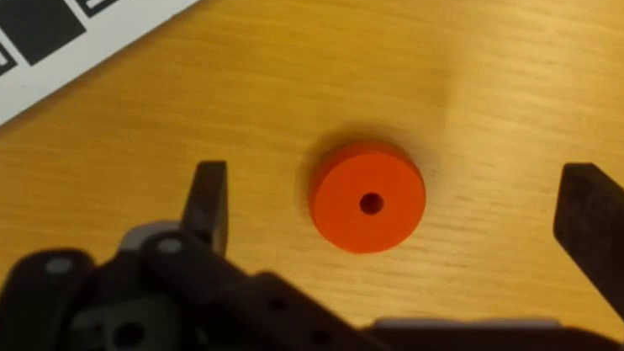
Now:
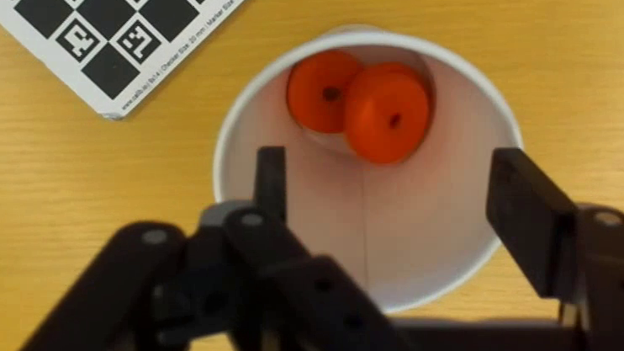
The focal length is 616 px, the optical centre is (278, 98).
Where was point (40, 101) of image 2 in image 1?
out of view
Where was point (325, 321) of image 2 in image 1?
on the gripper
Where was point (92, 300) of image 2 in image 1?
on the gripper
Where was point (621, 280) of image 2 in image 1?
on the gripper
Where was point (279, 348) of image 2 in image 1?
on the gripper
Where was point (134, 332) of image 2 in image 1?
on the gripper
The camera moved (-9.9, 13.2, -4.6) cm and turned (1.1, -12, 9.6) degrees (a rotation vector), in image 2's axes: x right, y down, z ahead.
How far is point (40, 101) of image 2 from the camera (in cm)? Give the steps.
Same point in image 1: out of view, so can't triangulate
Depth ≈ 30.2 cm
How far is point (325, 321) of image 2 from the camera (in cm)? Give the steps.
Same point in image 1: it moves with the camera, so can't triangulate
Depth ≈ 8.8 cm
